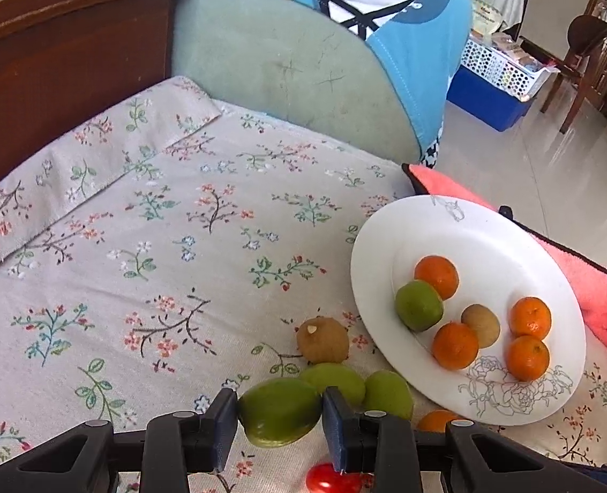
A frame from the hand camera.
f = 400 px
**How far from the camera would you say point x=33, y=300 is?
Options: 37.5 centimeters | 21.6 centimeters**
21.6 centimeters

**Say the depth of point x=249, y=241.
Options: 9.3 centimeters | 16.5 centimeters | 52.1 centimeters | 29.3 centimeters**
29.3 centimeters

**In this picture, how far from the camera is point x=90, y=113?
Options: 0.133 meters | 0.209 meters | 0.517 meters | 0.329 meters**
0.329 meters

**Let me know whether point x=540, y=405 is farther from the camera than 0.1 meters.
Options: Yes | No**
Yes

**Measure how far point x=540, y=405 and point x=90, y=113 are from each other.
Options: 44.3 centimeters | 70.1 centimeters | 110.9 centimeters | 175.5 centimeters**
44.3 centimeters

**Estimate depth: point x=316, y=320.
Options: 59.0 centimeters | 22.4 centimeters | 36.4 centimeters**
22.4 centimeters

